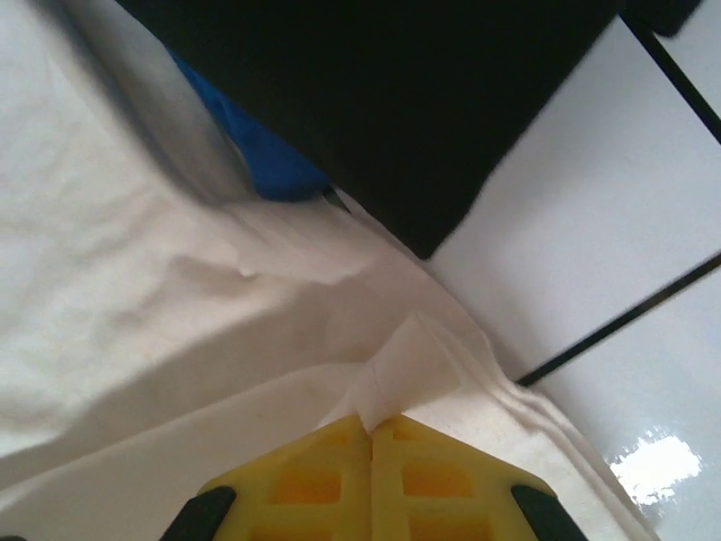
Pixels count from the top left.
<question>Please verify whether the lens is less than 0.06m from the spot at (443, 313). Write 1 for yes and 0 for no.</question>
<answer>0</answer>
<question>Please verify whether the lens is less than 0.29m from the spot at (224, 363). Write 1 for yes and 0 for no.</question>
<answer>1</answer>
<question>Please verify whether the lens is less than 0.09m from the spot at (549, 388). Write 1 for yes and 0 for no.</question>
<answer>0</answer>
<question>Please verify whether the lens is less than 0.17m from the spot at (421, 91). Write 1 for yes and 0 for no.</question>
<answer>1</answer>
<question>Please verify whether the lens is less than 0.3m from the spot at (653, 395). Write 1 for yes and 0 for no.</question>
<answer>1</answer>
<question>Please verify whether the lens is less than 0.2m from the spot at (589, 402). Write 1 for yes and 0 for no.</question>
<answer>1</answer>
